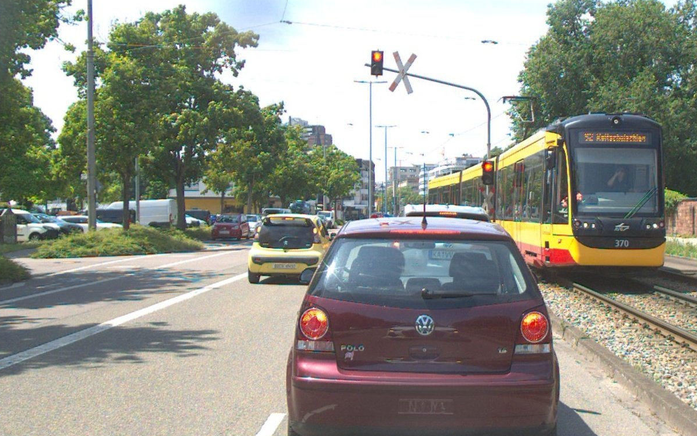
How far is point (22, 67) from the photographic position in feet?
78.2

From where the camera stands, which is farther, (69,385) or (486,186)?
(486,186)

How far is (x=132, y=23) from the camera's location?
41.8 meters

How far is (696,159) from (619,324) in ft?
191

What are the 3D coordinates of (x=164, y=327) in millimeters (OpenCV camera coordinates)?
(-2423, 1373, 12634)

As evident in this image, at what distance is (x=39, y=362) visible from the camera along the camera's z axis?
969 centimetres

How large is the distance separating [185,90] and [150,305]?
37.4 meters

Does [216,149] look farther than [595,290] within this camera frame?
Yes

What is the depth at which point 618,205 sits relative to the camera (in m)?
19.5

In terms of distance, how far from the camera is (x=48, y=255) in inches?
1421

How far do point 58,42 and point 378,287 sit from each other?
75.7ft

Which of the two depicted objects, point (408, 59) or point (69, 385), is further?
point (408, 59)

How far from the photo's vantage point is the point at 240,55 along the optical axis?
52.5 m

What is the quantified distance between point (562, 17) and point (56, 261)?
164 ft

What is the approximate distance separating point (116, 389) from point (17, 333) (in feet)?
14.9

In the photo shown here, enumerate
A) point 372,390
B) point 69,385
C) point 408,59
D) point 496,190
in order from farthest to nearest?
point 496,190, point 408,59, point 69,385, point 372,390

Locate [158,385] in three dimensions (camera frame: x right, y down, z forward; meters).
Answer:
(-1.65, 1.39, 8.35)

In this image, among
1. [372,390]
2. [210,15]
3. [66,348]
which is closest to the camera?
[372,390]

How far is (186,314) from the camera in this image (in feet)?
46.4

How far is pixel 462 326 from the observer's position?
5126mm

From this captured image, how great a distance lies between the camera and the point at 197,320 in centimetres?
1343

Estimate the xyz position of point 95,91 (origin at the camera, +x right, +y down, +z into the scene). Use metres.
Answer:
(-10.87, -5.18, 41.38)

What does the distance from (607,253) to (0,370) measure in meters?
13.2
